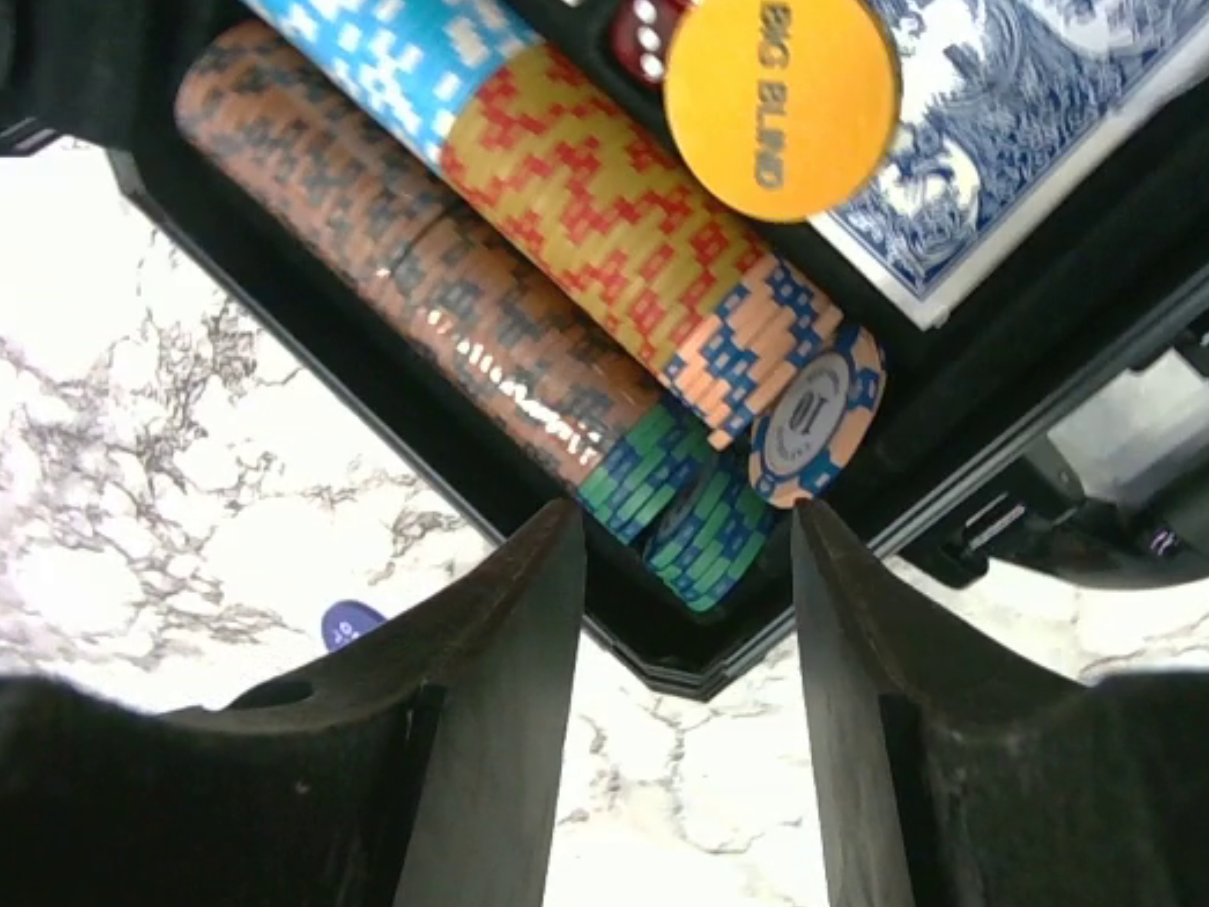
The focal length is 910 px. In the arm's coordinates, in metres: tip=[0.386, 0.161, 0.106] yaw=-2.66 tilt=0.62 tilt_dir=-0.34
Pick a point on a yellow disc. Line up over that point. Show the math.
Yellow disc: pixel (782, 89)
Where the gripper would land: (804, 402)
Offset right in the image ≈ -0.008 m
Offset up in the image ≈ 0.062 m
Image right, in the arm's axes = (cos(yaw), sin(yaw)) = (cos(-2.66), sin(-2.66)) = (-0.886, -0.463)
Image up, in the arm's axes = (-sin(yaw), cos(yaw)) = (0.463, -0.886)
Move = offset right · image right + offset up · image up = -0.008 · (-0.886, -0.463) + 0.062 · (0.463, -0.886) = (0.036, -0.051) m
Target = tip + move = (0.386, 0.161) + (0.036, -0.051) = (0.422, 0.110) m
Distance to move = √(0.036² + (-0.051)²) = 0.062 m
Lined up to begin with (within 0.02 m)? 0.062 ≥ 0.02, so no
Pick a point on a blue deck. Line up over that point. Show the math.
Blue deck: pixel (1066, 5)
Where the gripper would land: (804, 402)
Offset right in the image ≈ 0.042 m
Offset up in the image ≈ 0.076 m
Image right, in the arm's axes = (cos(yaw), sin(yaw)) = (cos(-2.66), sin(-2.66)) = (-0.886, -0.463)
Image up, in the arm's axes = (-sin(yaw), cos(yaw)) = (0.463, -0.886)
Move = offset right · image right + offset up · image up = 0.042 · (-0.886, -0.463) + 0.076 · (0.463, -0.886) = (-0.002, -0.087) m
Target = tip + move = (0.386, 0.161) + (-0.002, -0.087) = (0.384, 0.074) m
Distance to move = √((-0.002)² + (-0.087)²) = 0.087 m
Lined up to begin with (within 0.02 m)? 0.087 ≥ 0.02, so no
